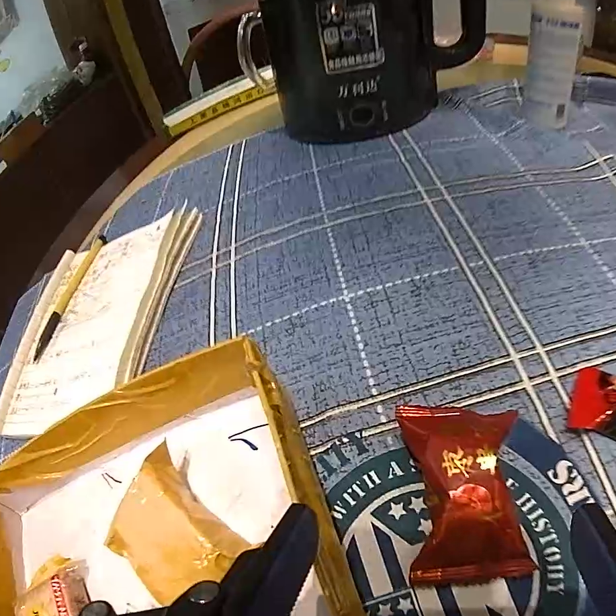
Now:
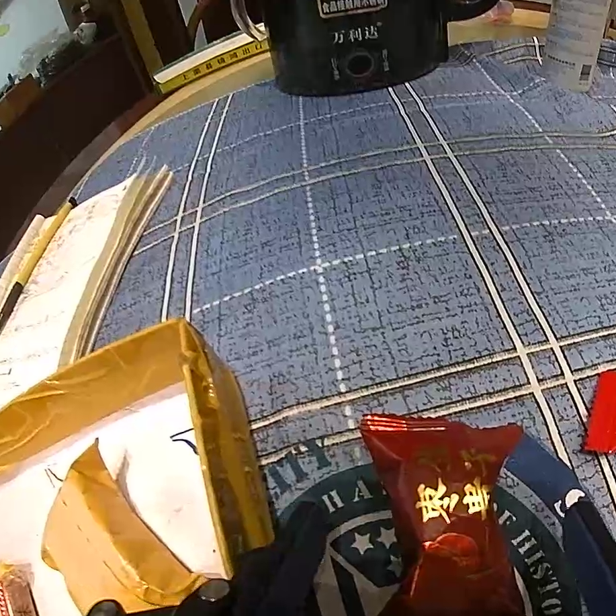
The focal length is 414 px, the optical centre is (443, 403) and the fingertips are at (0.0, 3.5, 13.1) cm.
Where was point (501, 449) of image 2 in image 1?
[503, 429]
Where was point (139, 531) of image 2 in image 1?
[205, 513]
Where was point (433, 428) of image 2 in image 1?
[450, 414]
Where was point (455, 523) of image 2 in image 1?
[471, 477]
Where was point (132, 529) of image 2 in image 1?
[200, 512]
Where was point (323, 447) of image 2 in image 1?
[361, 438]
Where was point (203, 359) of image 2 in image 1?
[266, 368]
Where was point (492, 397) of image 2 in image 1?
[493, 393]
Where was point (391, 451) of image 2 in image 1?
[420, 429]
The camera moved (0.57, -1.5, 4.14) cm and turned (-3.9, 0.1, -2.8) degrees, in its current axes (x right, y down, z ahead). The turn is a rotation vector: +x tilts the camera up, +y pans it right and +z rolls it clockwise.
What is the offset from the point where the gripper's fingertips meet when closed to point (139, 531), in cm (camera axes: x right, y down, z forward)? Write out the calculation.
Same point in image 1: (205, 513)
Lens distortion: too large to triangulate
Depth: about 11.7 cm
Right of the camera: about -11.2 cm
Down from the camera: about 4.7 cm
Offset = (right, down, depth) - fingertips = (-11.2, 4.7, 11.7) - (0.0, 3.5, 13.1) = (-11.2, 1.2, -1.4) cm
Would closing now pinch that exact spot? no
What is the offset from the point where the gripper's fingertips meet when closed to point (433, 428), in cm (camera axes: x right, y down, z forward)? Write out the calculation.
Same point in image 1: (450, 414)
Lens distortion: small
Corrected for the turn = (450, 414) rotated by (3.9, -0.1, 2.8) degrees = (449, 386)
Shift in y = 386 - 428 = -42 px
Pixels from centre = 386 - 403 = -17 px
Depth = (focal length * move down - pixels from centre * move ahead) / shift = (414 * (-1.5) - (-17) * 4.14) / (-42) = (-621 - (-70.38)) / (-42) = -550.62 / (-42) = 13.1 cm
Right of the camera = (x - centre x) * depth / focal length = (433 - 443) * 13.1 / 414 = -0.3 cm
Down from the camera = (y - centre y) * depth / focal length = (428 - 403) * 13.1 / 414 = 0.8 cm
Offset = (right, down, depth) - fingertips = (-0.3, 0.8, 13.1) - (0.0, 3.5, 13.1) = (-0.3, -2.7, 0.0) cm
Would closing now pinch that exact spot? no
